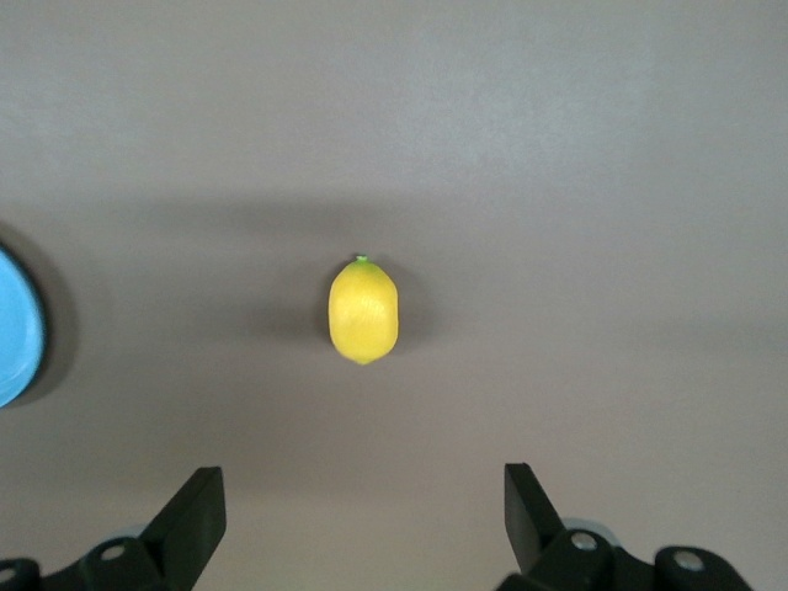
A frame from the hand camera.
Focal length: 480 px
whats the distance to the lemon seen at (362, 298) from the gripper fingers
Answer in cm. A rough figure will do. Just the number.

23

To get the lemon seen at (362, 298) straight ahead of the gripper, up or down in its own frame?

up

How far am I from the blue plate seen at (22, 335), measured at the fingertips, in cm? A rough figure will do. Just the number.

44

